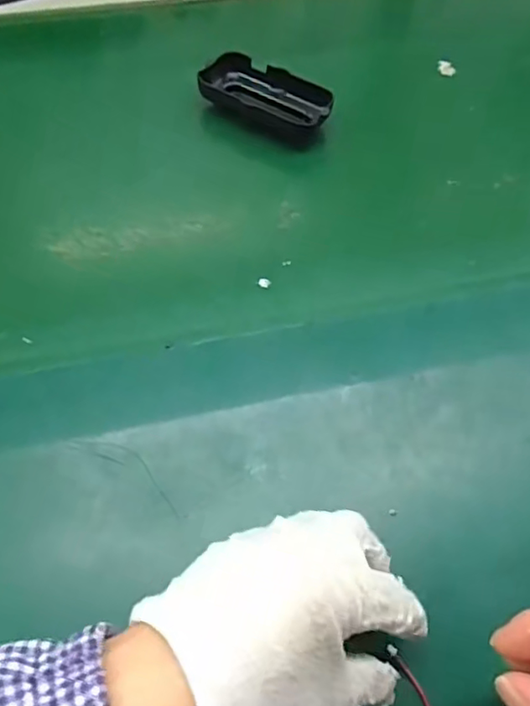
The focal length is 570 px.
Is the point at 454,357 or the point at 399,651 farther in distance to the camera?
the point at 454,357

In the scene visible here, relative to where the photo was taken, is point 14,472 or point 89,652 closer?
point 89,652

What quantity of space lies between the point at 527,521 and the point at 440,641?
8.1cm

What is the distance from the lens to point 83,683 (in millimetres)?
190

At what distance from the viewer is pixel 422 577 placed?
0.298 metres

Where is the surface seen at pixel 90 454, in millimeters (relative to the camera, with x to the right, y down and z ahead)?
(-99, 58, 323)

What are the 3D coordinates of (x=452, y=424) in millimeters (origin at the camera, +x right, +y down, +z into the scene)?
(111, 43, 341)

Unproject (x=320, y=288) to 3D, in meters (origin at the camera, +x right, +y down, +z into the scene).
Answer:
(0.038, -0.043, 0.388)

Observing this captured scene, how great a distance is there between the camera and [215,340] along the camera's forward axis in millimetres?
360

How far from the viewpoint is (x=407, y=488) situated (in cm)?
32.2

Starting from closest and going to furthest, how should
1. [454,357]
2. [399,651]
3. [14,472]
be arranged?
1. [399,651]
2. [14,472]
3. [454,357]

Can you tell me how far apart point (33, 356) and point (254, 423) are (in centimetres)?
14.3

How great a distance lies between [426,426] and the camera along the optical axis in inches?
13.42

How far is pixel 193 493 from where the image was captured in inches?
12.40

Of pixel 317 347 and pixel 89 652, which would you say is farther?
pixel 317 347

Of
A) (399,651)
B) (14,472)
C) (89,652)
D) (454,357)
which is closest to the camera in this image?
(89,652)

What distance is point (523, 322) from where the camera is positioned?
37.4 cm

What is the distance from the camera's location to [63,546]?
30.5 cm

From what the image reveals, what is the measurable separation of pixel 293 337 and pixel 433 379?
0.090 m

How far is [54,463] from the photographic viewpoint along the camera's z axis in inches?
12.61

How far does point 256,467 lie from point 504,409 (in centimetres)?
15.3

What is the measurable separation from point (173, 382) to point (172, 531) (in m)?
0.087

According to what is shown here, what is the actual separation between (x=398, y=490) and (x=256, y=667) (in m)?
0.151
